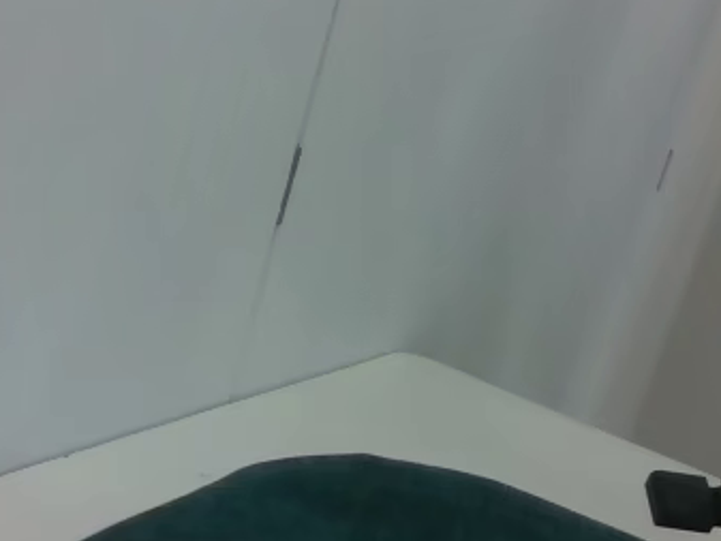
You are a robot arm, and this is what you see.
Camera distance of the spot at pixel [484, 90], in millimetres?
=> About 817 millimetres.
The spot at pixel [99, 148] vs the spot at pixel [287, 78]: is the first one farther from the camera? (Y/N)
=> N.
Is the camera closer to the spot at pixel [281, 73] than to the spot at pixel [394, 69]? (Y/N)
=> Y.
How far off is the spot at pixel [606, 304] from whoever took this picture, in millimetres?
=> About 1289 millimetres.
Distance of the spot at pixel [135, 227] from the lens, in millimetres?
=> About 538 millimetres.
